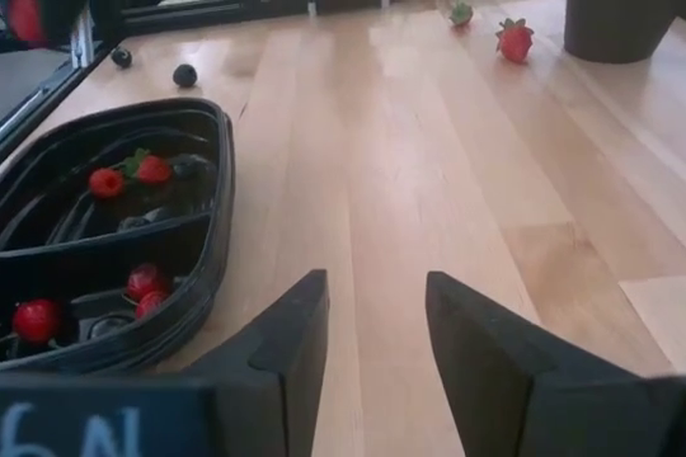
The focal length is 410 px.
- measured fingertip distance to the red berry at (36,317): 20cm.
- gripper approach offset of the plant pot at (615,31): 32cm.
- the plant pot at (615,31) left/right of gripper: Right.
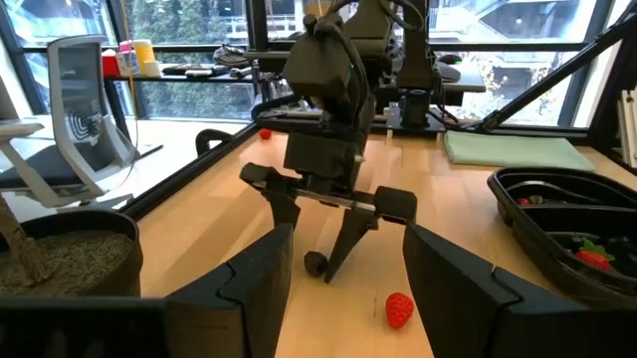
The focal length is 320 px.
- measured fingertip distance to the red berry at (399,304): 20cm.
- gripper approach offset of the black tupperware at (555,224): 24cm.
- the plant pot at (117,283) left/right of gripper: Left.
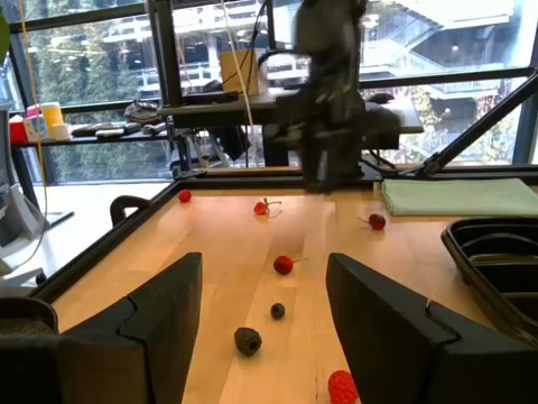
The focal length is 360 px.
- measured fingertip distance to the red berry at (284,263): 38cm.
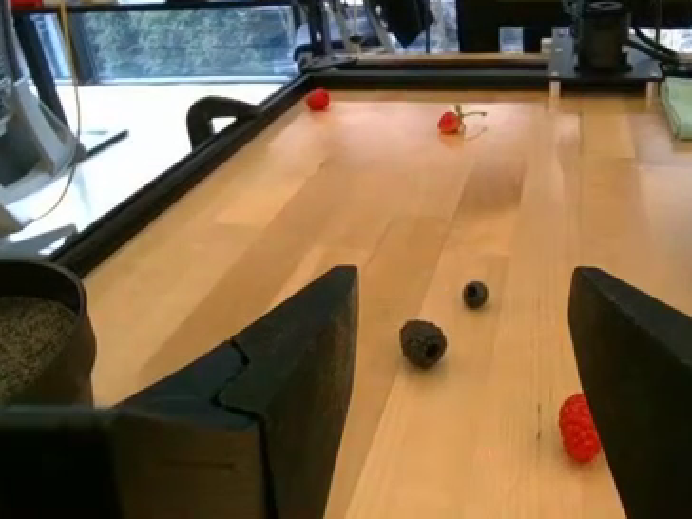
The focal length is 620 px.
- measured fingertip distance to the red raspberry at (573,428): 21cm.
